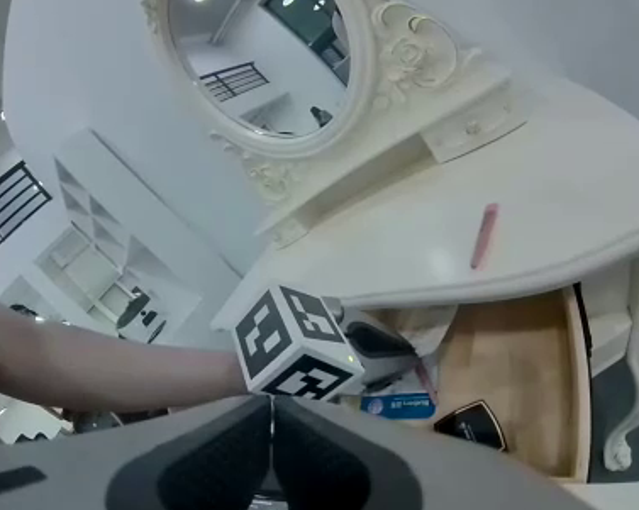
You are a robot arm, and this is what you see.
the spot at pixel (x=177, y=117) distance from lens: 80.7 cm.
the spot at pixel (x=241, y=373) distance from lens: 22.4 cm.
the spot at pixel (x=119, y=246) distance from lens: 131.1 cm.
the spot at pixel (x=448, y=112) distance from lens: 38.4 cm.
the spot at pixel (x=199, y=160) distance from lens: 92.1 cm.
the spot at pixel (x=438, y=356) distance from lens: 34.4 cm.
